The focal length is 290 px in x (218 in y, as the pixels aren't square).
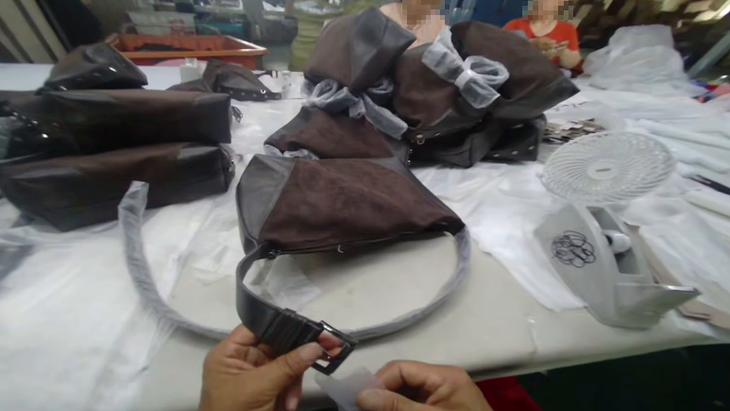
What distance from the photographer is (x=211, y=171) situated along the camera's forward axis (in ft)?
1.605

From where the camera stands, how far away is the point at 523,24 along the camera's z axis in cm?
164.0

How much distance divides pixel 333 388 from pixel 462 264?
276 millimetres

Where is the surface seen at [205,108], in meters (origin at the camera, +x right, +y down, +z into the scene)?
(-0.292, -0.233, 0.509)

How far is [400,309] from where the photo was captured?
37.2cm

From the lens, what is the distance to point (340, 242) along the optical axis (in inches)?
15.01

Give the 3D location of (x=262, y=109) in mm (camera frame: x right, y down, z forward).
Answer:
(-341, -420, 941)

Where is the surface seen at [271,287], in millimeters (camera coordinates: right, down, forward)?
(-124, 143, 374)

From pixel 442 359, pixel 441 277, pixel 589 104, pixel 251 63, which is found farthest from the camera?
pixel 251 63

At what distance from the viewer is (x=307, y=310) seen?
1.189ft

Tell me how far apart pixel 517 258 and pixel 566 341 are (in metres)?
0.156

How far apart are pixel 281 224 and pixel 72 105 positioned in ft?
1.326

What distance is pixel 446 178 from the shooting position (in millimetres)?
677

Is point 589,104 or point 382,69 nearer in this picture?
point 382,69

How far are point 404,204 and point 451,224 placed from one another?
0.117m

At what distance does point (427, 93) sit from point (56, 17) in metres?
3.070

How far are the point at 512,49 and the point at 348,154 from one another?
41.7cm

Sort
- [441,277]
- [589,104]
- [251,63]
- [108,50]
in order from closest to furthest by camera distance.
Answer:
[441,277]
[108,50]
[589,104]
[251,63]

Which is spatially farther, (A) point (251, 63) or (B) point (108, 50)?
(A) point (251, 63)

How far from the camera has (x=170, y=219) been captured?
45.8 centimetres

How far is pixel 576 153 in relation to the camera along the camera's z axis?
0.552m

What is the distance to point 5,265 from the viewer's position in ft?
1.161

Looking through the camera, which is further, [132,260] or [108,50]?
[108,50]
